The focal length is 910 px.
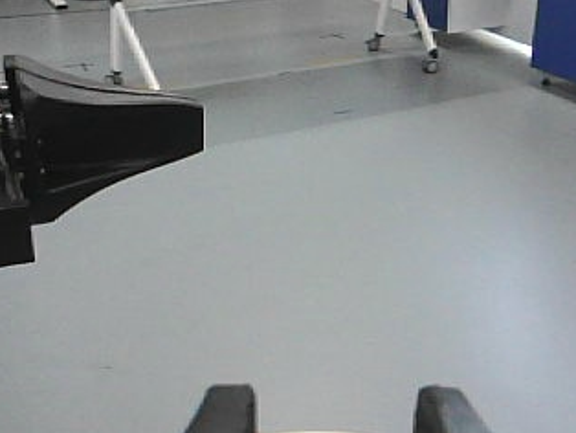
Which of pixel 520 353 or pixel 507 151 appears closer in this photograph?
pixel 520 353

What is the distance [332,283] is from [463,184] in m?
0.770

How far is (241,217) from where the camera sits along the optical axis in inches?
103.40

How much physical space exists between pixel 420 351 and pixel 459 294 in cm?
28.3

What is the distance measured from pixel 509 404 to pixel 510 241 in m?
0.753

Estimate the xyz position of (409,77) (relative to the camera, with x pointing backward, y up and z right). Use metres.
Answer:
(-3.917, 0.599, 0.525)

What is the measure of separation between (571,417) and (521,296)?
18.92 inches

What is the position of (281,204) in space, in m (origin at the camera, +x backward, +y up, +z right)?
(-2.701, 0.034, -0.022)

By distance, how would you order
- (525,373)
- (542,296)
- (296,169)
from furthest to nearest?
(296,169), (542,296), (525,373)

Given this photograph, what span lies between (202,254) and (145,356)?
0.491m

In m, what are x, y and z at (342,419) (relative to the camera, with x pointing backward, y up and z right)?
(-1.747, -0.395, 0.103)

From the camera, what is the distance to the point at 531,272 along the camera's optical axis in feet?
7.443

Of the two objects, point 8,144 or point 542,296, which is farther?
point 542,296

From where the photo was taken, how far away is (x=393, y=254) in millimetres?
2383

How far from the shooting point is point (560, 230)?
2502mm

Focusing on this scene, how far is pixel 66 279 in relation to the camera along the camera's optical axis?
91.07 inches

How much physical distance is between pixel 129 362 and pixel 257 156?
1.248m

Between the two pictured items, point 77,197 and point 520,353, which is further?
point 520,353

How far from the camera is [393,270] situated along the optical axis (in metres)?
2.297

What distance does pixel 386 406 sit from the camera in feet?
5.821

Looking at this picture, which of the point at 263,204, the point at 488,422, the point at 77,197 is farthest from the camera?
the point at 263,204

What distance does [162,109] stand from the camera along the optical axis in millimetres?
351

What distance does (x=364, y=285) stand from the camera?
2231 mm
